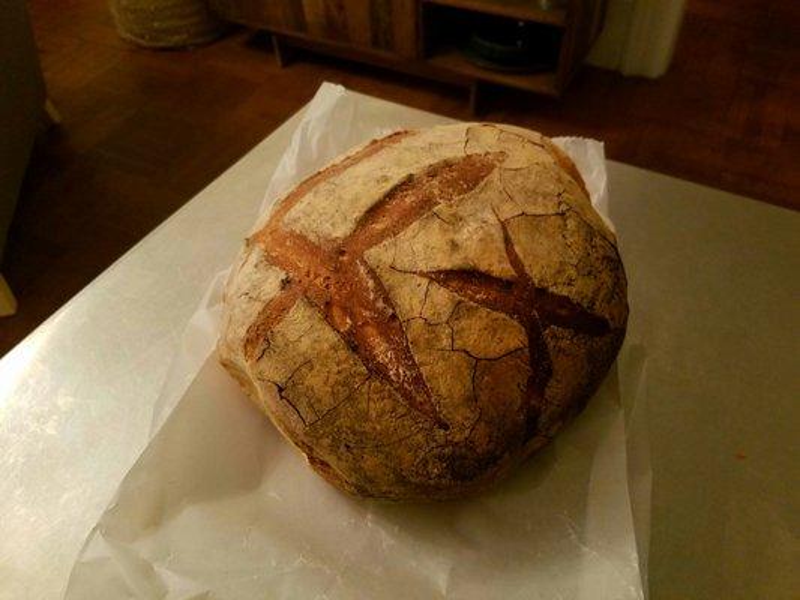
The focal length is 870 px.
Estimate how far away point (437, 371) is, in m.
0.761
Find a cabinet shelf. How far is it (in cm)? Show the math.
Pixel: (494, 75)
Endpoints: (428, 57), (559, 90)
Apparent size = √((559 - 428)² + (90 - 57)²) = 135 px
Actual size ≈ 32.0 cm
Depth = focal length · actual size / apparent size = 870 · 32.0 / 135 = 206.2 cm
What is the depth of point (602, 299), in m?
0.829
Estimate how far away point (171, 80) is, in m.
2.456
